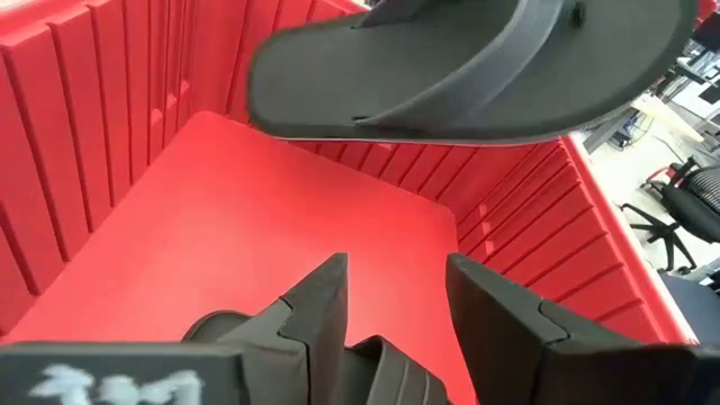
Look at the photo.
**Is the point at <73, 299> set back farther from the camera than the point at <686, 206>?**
no

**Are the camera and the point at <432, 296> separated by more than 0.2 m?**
yes

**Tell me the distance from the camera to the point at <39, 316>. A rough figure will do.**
0.26 m

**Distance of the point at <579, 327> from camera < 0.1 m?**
yes

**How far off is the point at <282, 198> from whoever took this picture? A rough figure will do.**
0.43 m

